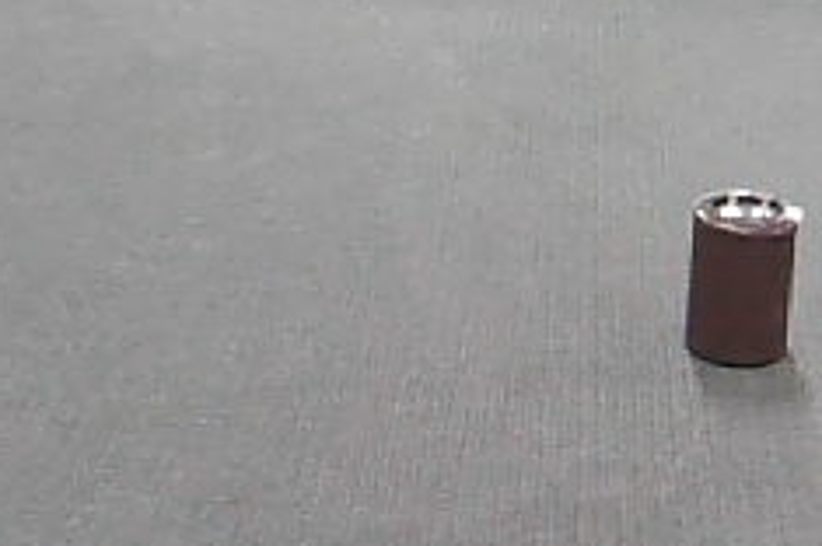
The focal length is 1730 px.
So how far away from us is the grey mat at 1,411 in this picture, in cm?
It's 43.0 cm away.
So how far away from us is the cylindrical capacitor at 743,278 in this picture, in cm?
It's 46.7 cm away.
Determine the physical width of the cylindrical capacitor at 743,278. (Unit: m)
Something like 0.027 m.
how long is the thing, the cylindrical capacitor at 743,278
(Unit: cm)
About 4.8 cm.
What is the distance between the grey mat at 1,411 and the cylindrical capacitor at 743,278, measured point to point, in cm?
Close to 19.4 cm.
